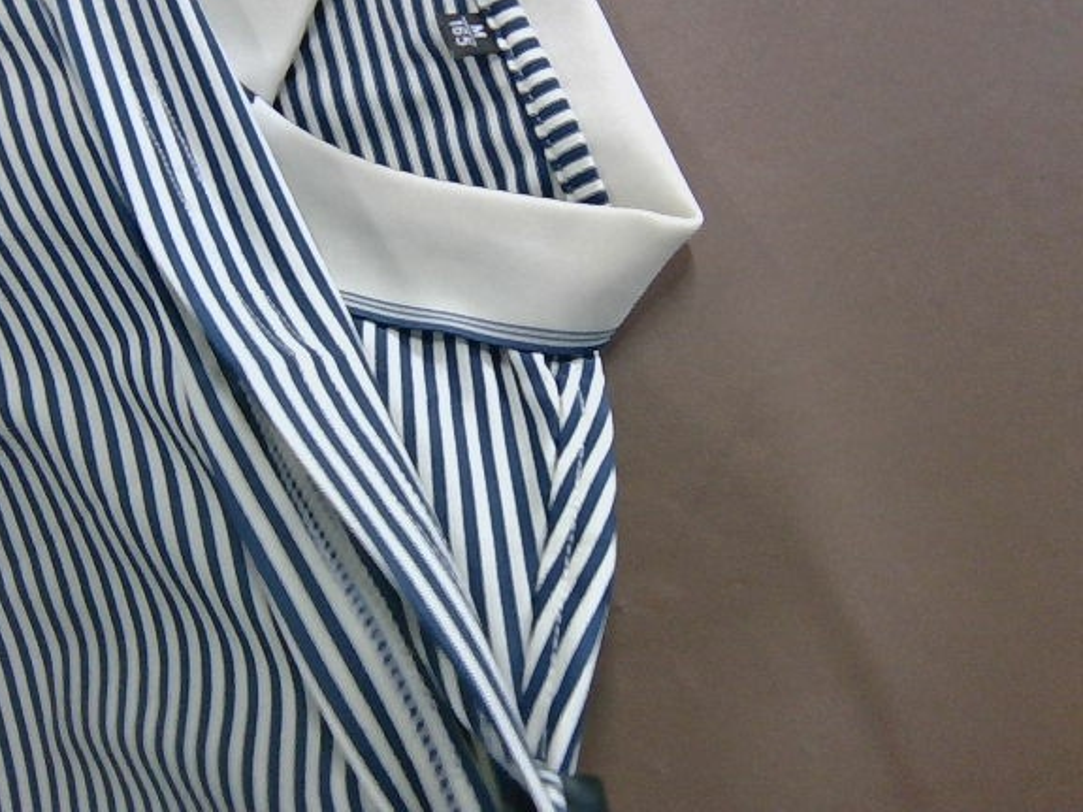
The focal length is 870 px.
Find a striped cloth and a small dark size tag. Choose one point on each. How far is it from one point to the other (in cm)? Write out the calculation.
Striped cloth: at (236, 543), depth ≈ 22.1 cm
Small dark size tag: at (466, 34), depth ≈ 23.8 cm
Gap across the image ≈ 14.7 cm
Depth gap = 23.8 - 22.1 = 1.7 cm
Straight-line distance = sqrt(gap across the image^2 + depth gap^2) = sqrt(14.7^2 + 1.7^2) = 14.8 cm
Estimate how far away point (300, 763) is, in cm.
21.6
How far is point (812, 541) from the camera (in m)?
0.220
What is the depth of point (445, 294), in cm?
23.1
